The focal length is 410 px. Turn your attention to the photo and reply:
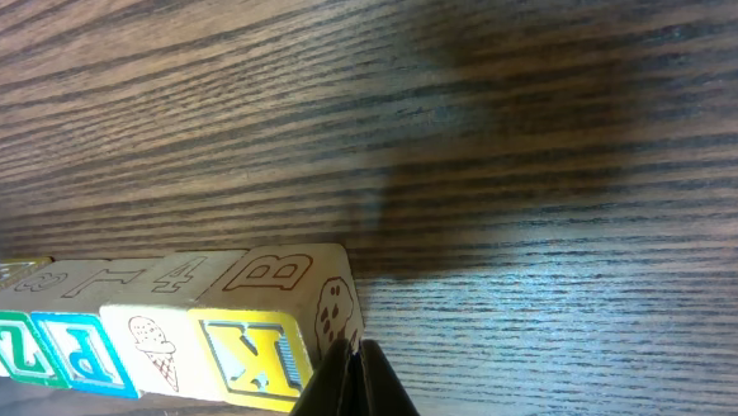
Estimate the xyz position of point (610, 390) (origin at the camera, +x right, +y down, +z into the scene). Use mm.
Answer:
(60, 46, 104)

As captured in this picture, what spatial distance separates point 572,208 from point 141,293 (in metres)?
0.103

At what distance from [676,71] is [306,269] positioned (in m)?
0.083

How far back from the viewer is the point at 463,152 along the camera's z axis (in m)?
0.091

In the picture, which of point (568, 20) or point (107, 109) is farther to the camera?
point (107, 109)

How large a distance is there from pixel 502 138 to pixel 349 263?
0.051m

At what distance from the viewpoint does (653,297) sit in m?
0.092

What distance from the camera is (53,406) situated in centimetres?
20.1

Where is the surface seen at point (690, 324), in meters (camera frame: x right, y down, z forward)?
(0.070, 0.025, 0.092)

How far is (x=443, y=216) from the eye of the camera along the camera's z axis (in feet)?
0.322

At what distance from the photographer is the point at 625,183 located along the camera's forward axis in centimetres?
8.4

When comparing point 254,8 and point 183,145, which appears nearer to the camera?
point 254,8

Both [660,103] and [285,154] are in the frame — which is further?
[285,154]

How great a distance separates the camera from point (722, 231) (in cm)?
8.3

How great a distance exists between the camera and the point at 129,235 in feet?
0.433

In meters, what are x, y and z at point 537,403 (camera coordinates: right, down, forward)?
(0.046, 0.053, 0.112)

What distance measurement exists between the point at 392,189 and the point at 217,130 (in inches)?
1.90

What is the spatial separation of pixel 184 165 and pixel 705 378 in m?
0.140

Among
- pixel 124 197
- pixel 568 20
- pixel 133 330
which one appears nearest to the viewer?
pixel 568 20

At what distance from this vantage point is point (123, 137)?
0.116 m

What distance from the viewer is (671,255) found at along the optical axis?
0.287 feet

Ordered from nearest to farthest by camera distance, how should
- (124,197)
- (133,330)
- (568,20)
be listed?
(568,20), (133,330), (124,197)
